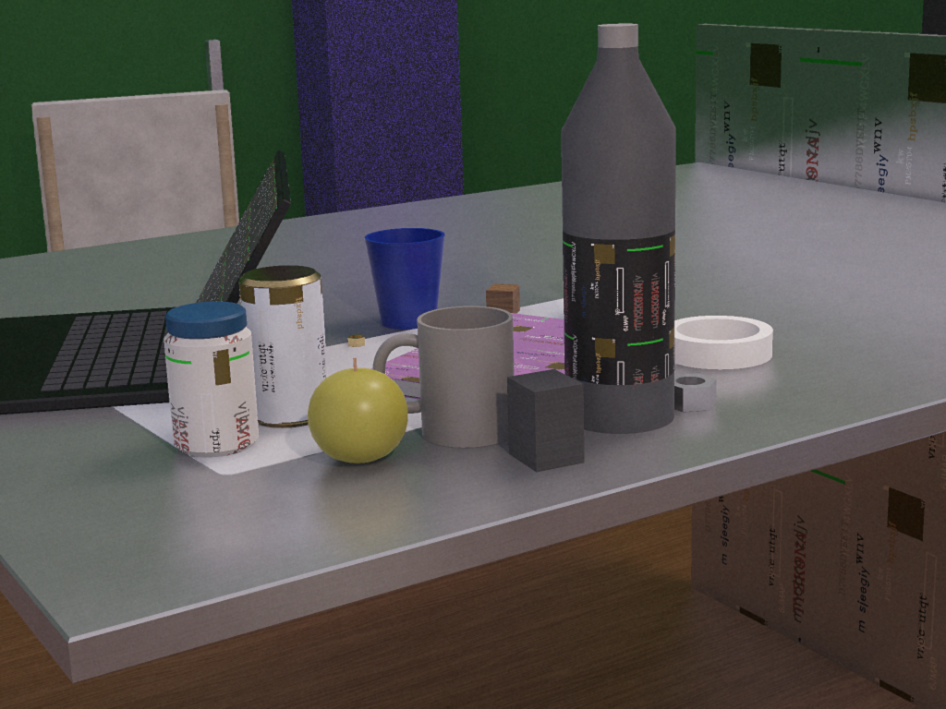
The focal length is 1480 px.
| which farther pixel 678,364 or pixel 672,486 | Pixel 678,364 |
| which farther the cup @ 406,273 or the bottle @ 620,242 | The cup |
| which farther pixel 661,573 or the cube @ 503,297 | Pixel 661,573 |
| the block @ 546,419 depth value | 107 cm |
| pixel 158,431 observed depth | 120 cm |
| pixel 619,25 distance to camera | 111 cm |
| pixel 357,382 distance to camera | 109 cm |
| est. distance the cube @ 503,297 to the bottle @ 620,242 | 40 cm |
